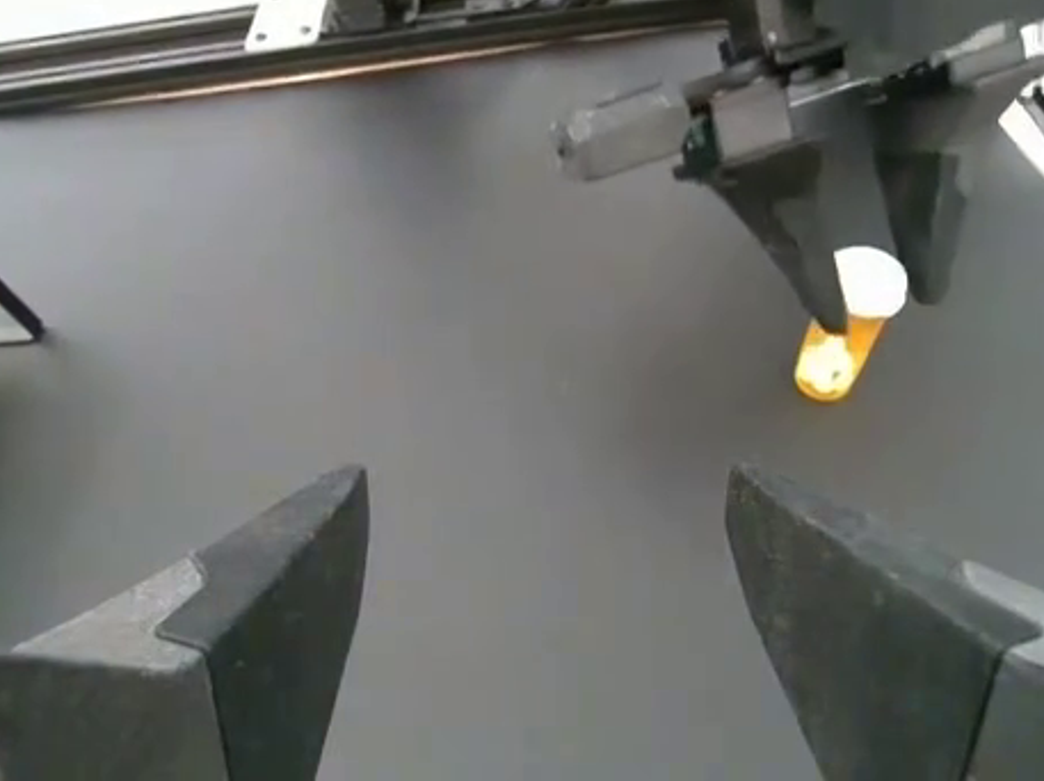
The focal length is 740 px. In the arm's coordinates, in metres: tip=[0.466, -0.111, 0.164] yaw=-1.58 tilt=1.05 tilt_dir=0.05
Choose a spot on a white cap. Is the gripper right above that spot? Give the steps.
White cap: at (871, 270)
Where the gripper would land: (566, 769)
Offset right in the image ≈ 0.119 m
Offset up in the image ≈ 0.139 m
Image right, in the arm's axes = (cos(yaw), sin(yaw)) = (cos(-1.58), sin(-1.58)) = (-0.009, -1.000)
Image up, in the arm's axes = (-sin(yaw), cos(yaw)) = (1.000, -0.009)
Move = offset right * image right + offset up * image up = 0.119 * (-0.009, -1.000) + 0.139 * (1.000, -0.009) = (0.138, -0.120) m
New position = tip + move = (0.466, -0.111) + (0.138, -0.120) = (0.604, -0.231) m
Distance to move = sqrt(0.138^2 + (-0.120)^2) = 0.183 m
Lined up (within 0.02 m)? 0.183 >= 0.02, so no
